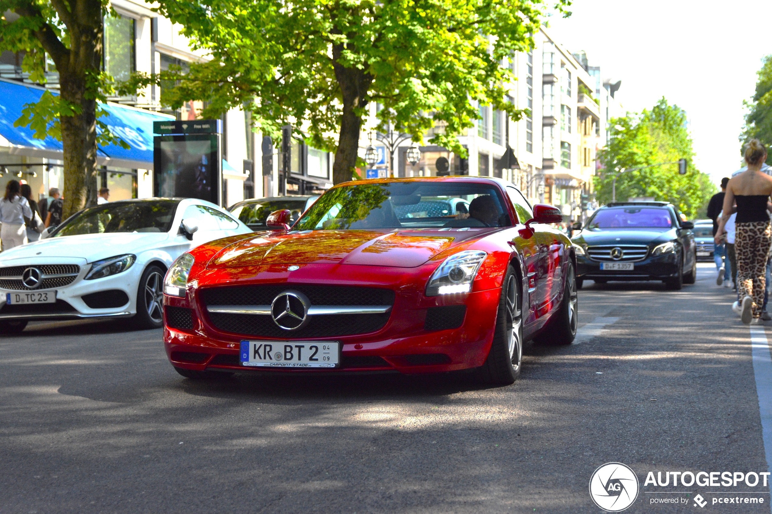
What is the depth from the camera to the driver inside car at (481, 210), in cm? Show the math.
Opposite edges: (489, 195), (489, 226)
Physical size parallel to the image plane ≈ 22.1 cm
Size in the image = 226 - 195 = 31 px
Focal length ≈ 990 px
Distance from the camera = focal length * physical size / size in the image = 990 * 22.1 / 31 = 705.8 cm
